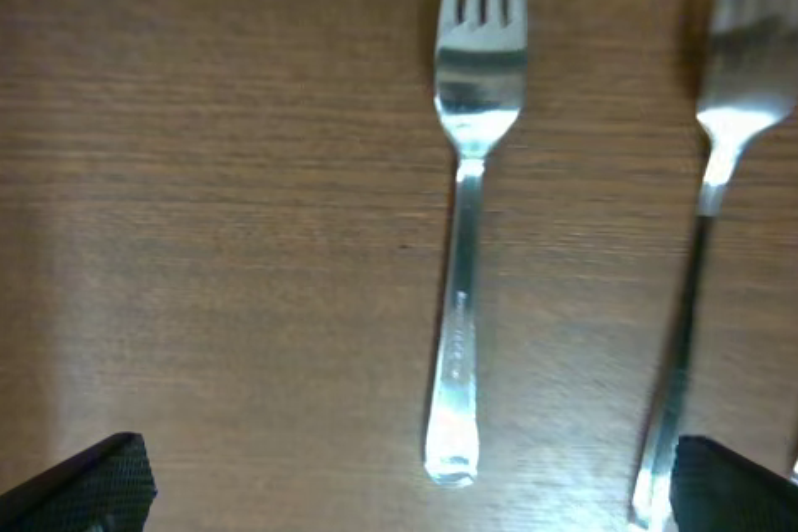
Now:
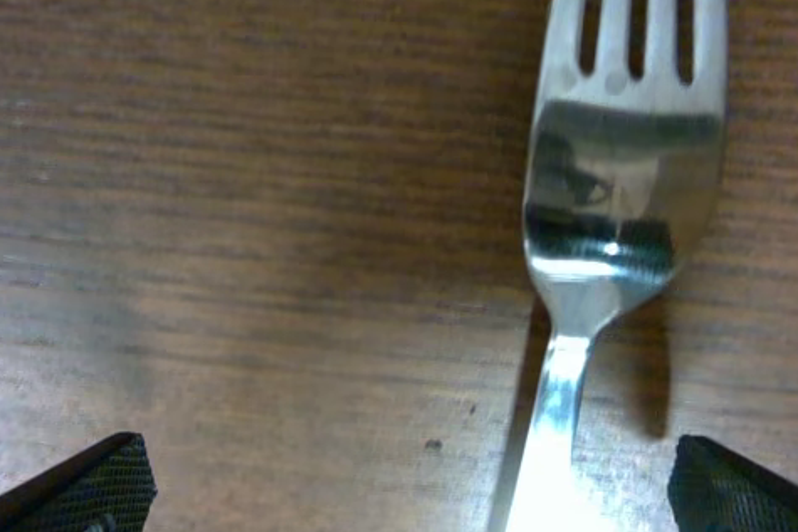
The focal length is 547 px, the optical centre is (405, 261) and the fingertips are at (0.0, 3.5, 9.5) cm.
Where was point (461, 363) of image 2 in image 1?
[414, 194]
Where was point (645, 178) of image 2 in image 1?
[494, 77]
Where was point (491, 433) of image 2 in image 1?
[434, 238]
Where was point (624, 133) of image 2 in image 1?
[482, 55]
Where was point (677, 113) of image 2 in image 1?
[503, 48]
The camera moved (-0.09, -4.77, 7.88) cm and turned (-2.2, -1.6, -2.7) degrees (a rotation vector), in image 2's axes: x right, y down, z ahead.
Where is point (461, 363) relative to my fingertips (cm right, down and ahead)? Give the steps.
Same point in image 1: (414, 194)
Lens distortion: small
Corrected for the turn = (414, 194) rotated by (2.2, 1.6, 2.7) degrees = (433, 173)
Shift in y = 173 − 363 = -190 px
Pixels from centre = 173 − 261 = -88 px
Depth = (focal length × move down − pixels from centre × move ahead) ÷ shift = (547 × (-4.77) − (-88) × 7.88) ÷ (-190) = (-2609.19 − (-693.44)) ÷ (-190) = -1915.75 ÷ (-190) = 10.1 cm
Right of the camera = (x − centre x) × depth ÷ focal length = (461 − 405) × 10.1 ÷ 547 = 1.0 cm
Down from the camera = (y − centre y) × depth ÷ focal length = (363 − 261) × 10.1 ÷ 547 = 1.9 cm
Offset = (right, down, depth) − fingertips = (1.0, 1.9, 10.1) − (0.0, 3.5, 9.5) = (1.0, -1.6, 0.6) cm
If I closed now, would that point be between the fingertips? maybe
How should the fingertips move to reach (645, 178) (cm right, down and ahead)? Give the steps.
Same point in image 1: (494, 77)
Lens distortion: small
Corrected for the turn = (494, 77) rotated by (2.2, 1.6, 2.7) degrees = (520, 57)
Shift in x = 520 − 645 = -125 px
Pixels from centre = 520 − 405 = 115 px
Depth = (focal length × move right − pixels from centre × move ahead) ÷ shift = (547 × (-0.09) − 115 × 7.88) ÷ (-125) = (-49.23 − 906.2) ÷ (-125) = -955.43 ÷ (-125) = 7.6 cm
Right of the camera = (x − centre x) × depth ÷ focal length = (645 − 405) × 7.6 ÷ 547 = 3.3 cm
Down from the camera = (y − centre y) × depth ÷ focal length = (178 − 261) × 7.6 ÷ 547 = -1.2 cm
Offset = (right, down, depth) − fingertips = (3.3, -1.2, 7.6) − (0.0, 3.5, 9.5) = (3.3, -4.7, -1.9) cm
If I closed now, would that point be between the fingertips? no
